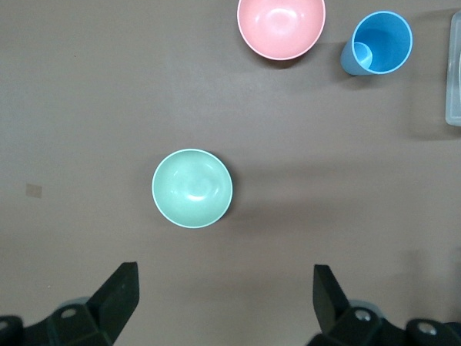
### Tell me the along-axis distance from the gripper's tips to the green bowl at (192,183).
Approx. 38.0 centimetres

### How far must the arm move sideways so the gripper is aligned with the green bowl?
Left by 8.7 centimetres

